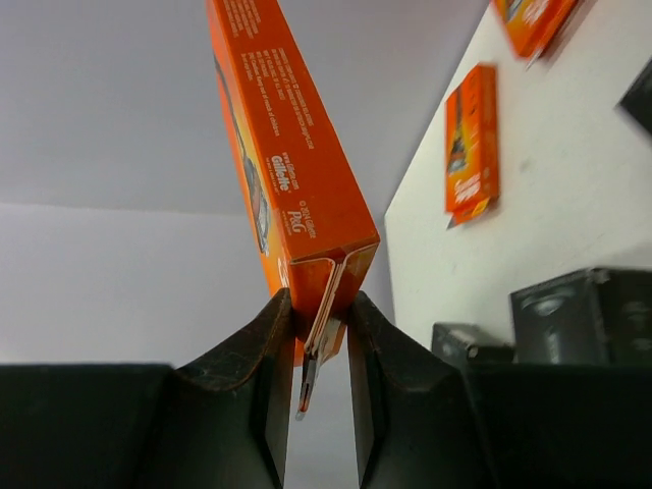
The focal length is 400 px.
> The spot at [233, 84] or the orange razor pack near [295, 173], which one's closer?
Should be the orange razor pack near [295, 173].
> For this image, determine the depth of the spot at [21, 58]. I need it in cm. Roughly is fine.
The camera is 60 cm from the spot at [21, 58].
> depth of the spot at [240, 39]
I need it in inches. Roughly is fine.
5 in.
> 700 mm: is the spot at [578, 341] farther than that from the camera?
No
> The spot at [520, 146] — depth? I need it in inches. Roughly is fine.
Depth: 18 in.
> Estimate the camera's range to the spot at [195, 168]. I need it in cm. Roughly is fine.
Approximately 81 cm.
